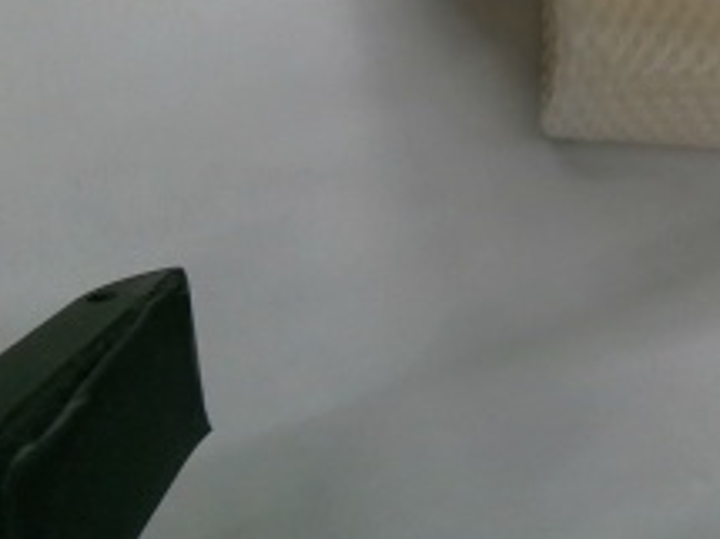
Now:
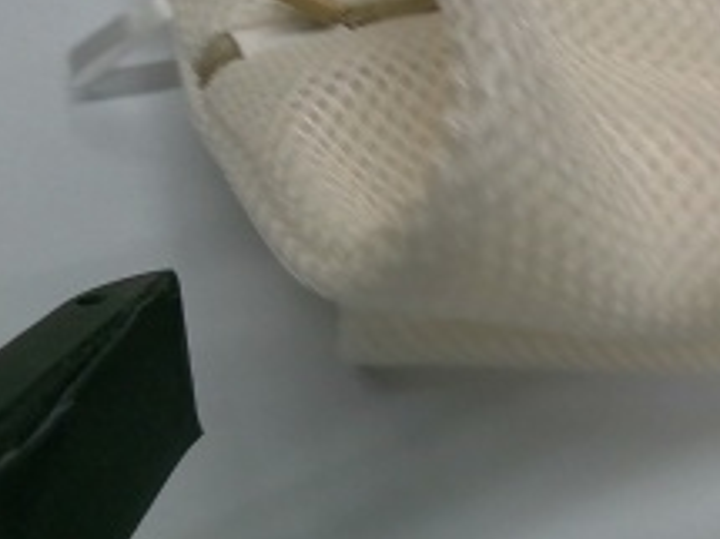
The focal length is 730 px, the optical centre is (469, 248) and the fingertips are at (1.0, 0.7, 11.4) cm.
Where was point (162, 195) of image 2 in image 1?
[351, 7]
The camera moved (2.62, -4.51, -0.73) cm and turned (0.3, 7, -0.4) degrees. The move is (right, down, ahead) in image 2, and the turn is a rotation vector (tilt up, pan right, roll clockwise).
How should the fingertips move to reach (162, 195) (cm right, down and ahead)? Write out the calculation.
In image 1: (351, 7)
Lens distortion: small
Corrected for the turn = (351, 7) rotated by (-0.3, -7, 0.4) degrees = (259, 3)
Disparity in y = 3 − 195 = -192 px
Pixels from centre = 3 − 248 = -245 px
Depth = (focal length × move down − pixels from centre × move ahead) / disparity = (730 × (-4.51) − (-245) × (-0.73)) / (-192) = (-3292.3 − 178.85) / (-192) = -3471.15 / (-192) = 18.1 cm
Right of the camera = (x − centre x) × depth / focal length = (162 − 469) × 18.1 / 730 = -7.6 cm
Down from the camera = (y − centre y) × depth / focal length = (195 − 248) × 18.1 / 730 = -1.3 cm
From the fingertips = (right, down, depth) − fingertips = (-7.6, -1.3, 18.1) − (1.0, 0.7, 11.4) = (-8.6, -2.0, 6.7) cm
Would the fingertips close on that exact spot? no
